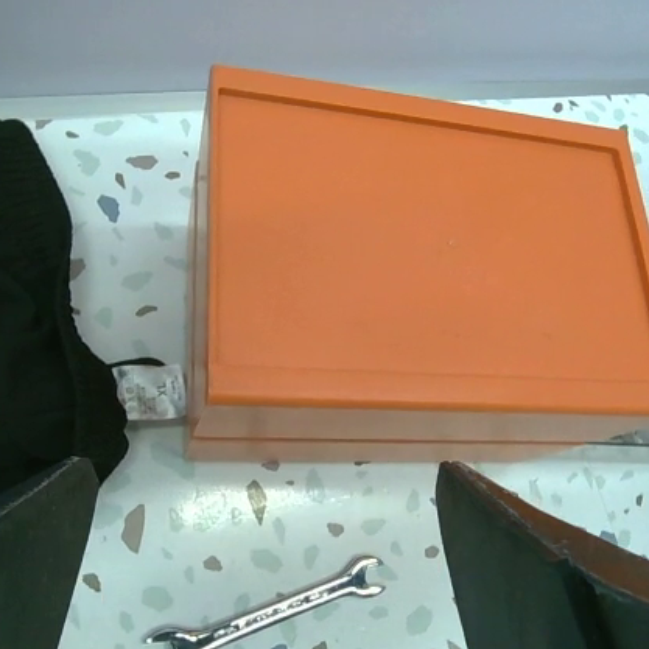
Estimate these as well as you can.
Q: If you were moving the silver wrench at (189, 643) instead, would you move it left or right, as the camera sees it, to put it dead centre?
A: right
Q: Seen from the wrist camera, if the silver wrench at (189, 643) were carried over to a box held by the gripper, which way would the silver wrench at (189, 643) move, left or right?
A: right
